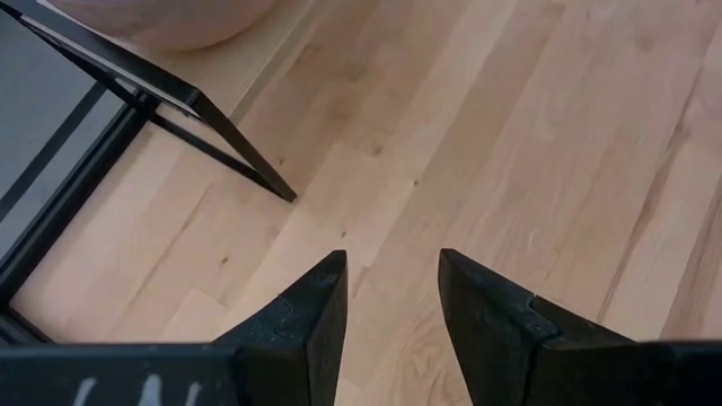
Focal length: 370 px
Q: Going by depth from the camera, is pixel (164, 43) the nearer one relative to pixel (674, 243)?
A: Yes.
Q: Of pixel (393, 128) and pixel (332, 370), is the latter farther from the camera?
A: No.
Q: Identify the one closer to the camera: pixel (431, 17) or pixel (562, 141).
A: Of pixel (431, 17) and pixel (562, 141), the lower depth value goes to pixel (562, 141).
